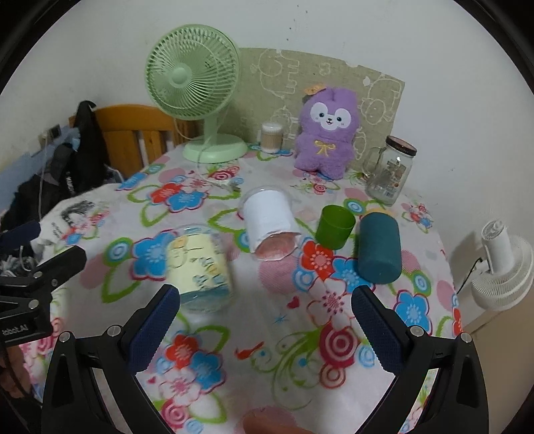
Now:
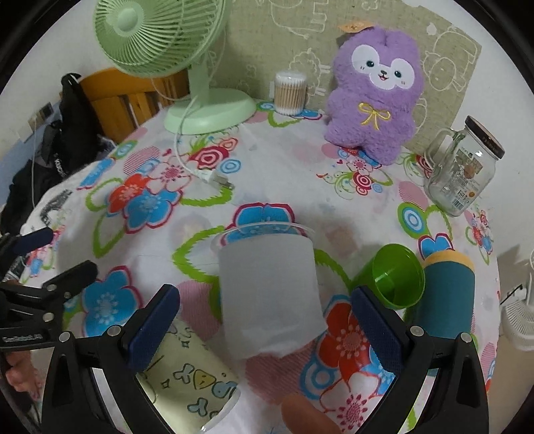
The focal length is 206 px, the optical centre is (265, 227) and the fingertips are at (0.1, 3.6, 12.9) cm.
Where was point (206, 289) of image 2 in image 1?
[232, 235]
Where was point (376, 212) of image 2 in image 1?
[328, 202]
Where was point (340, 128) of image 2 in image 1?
[304, 158]
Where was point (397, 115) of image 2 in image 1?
[339, 145]
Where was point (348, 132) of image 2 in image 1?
[309, 160]
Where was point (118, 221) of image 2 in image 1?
[163, 207]
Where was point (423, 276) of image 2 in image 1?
[355, 218]
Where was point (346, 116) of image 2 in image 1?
[307, 150]
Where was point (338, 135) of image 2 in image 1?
[303, 162]
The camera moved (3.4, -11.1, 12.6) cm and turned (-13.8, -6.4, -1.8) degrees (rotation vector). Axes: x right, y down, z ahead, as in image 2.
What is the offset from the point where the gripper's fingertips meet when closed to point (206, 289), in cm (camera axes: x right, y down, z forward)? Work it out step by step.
Match in image 1: (232, 235)
Lens distortion: small
Corrected for the turn = (232, 235) rotated by (13.8, 6.4, 1.8) degrees = (256, 184)
Shift in y = 184 − 289 = -105 px
Pixels from centre = 184 − 227 = -43 px
Depth = (focal length × move down − pixels from centre × move ahead) ÷ shift = (206 × (-11.1) − (-43) × 12.6) ÷ (-105) = (-2286.6 − (-541.8)) ÷ (-105) = -1744.8 ÷ (-105) = 16.6 cm
Right of the camera ≈ -5.1 cm
Down from the camera ≈ 5.3 cm
From the fingertips = (right, down, depth) − fingertips = (-5.1, 5.3, 16.6) − (0.1, 3.6, 12.9) = (-5.2, 1.7, 3.7) cm
Between the fingers? no
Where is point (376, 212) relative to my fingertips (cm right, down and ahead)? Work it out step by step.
Match in image 1: (328, 202)
Lens distortion: large, but it has little effect on this depth
Corrected for the turn = (328, 202) rotated by (13.8, 6.4, 1.8) degrees = (361, 149)
Shift in y = 149 − 212 = -63 px
Pixels from centre = 149 − 227 = -78 px
Depth = (focal length × move down − pixels from centre × move ahead) ÷ shift = (206 × (-11.1) − (-78) × 12.6) ÷ (-63) = (-2286.6 − (-982.8)) ÷ (-63) = -1303.8 ÷ (-63) = 20.7 cm
Right of the camera ≈ 12.5 cm
Down from the camera ≈ -1.8 cm
From the fingertips = (right, down, depth) − fingertips = (12.5, -1.8, 20.7) − (0.1, 3.6, 12.9) = (12.4, -5.4, 7.8) cm
Between the fingers? no
